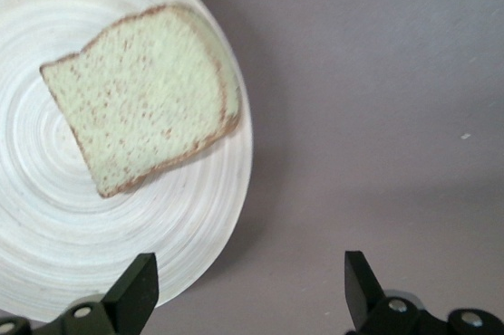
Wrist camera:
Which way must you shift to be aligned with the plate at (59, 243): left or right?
left
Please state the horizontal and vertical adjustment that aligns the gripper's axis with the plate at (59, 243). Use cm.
left: 17.3 cm; down: 5.0 cm
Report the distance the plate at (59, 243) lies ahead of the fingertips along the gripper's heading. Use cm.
13.2 cm
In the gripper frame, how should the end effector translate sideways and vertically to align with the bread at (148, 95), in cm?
left: 8.0 cm; up: 7.6 cm
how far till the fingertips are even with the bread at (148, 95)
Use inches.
4.0 in
